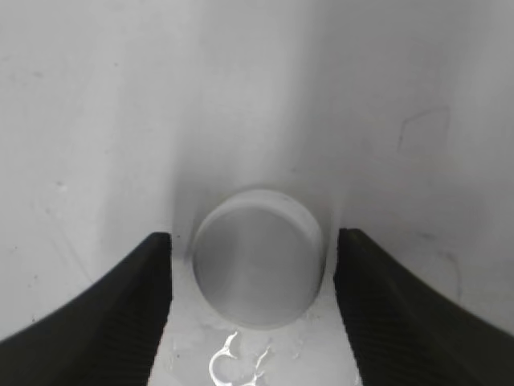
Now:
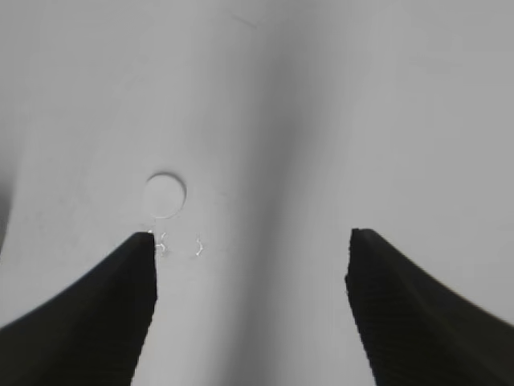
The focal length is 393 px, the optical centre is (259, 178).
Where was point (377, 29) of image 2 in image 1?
out of view
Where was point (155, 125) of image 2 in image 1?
[214, 42]
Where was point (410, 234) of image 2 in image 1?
out of view
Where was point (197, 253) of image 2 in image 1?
out of view
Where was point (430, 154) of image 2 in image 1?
out of view
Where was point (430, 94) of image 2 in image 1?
out of view
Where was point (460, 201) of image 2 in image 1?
out of view
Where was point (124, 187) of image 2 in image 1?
[137, 228]
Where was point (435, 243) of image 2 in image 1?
out of view
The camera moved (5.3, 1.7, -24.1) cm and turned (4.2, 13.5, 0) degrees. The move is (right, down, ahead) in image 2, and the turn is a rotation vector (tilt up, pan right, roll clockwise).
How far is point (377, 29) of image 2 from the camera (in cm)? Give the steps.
Same point in image 1: out of view, so can't triangulate
Depth ≈ 36.4 cm
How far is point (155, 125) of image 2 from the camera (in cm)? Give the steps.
Same point in image 1: (214, 42)
Lens distortion: small
With the camera's turn undone = (214, 42) rotated by (-4.2, -13.5, 0) degrees = (118, 67)
Parallax in y = 67 - 125 = -58 px
Pixels from centre = 67 - 178 = -111 px
Depth = (focal length × move down - pixels from centre × move ahead) / parallax = (393 × 1.7 - (-111) × (-24.1)) / (-58) = (668.1 - 2675.1) / (-58) = -2007 / (-58) = 34.6 cm
